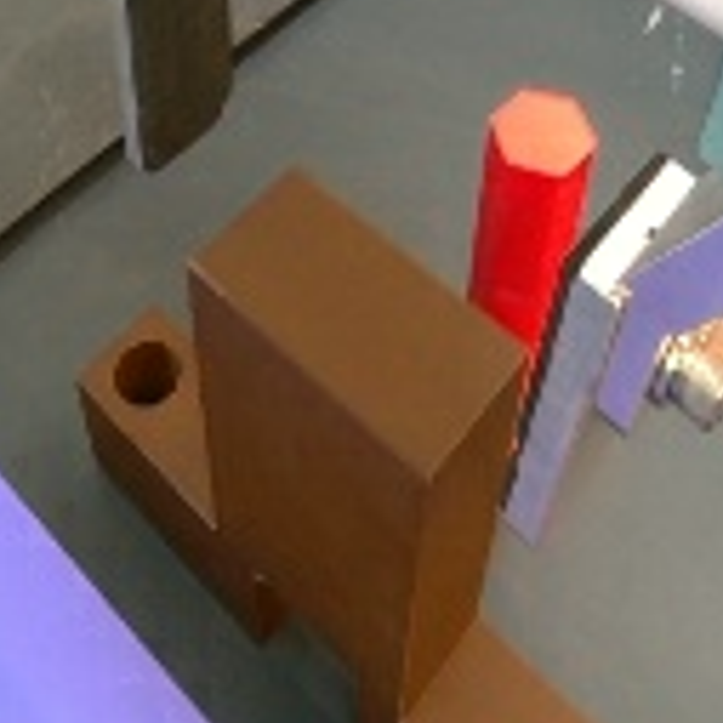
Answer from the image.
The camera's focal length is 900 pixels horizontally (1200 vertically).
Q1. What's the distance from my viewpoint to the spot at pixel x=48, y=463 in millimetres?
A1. 271

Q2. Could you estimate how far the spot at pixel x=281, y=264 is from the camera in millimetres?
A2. 174

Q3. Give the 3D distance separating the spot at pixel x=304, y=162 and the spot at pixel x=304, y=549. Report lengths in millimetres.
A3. 180

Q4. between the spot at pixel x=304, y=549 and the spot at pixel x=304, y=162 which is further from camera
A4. spot at pixel x=304, y=162

